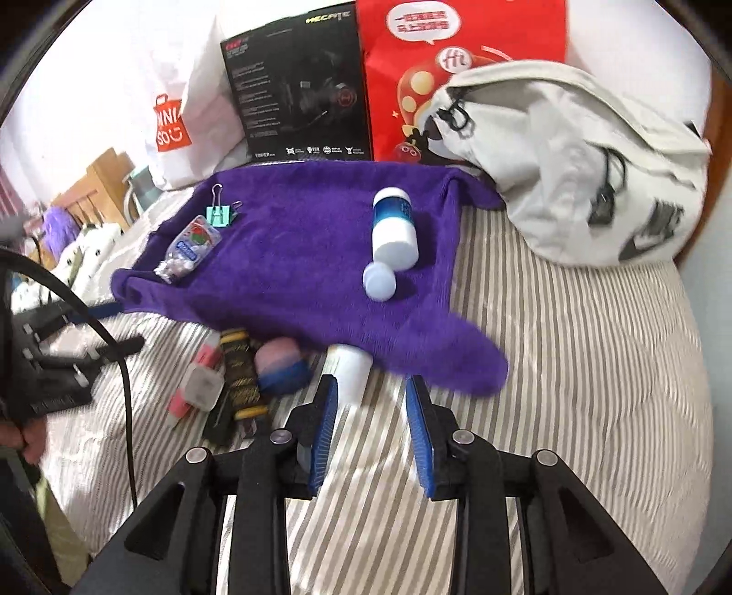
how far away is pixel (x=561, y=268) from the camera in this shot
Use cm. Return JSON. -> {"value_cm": 22.5}
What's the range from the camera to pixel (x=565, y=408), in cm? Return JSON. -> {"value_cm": 15.5}
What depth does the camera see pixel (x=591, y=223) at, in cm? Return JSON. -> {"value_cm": 16.6}
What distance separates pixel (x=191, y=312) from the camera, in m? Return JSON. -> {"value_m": 0.209}
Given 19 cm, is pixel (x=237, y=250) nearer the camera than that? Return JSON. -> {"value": false}
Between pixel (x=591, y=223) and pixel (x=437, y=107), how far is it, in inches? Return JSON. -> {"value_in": 7.2}
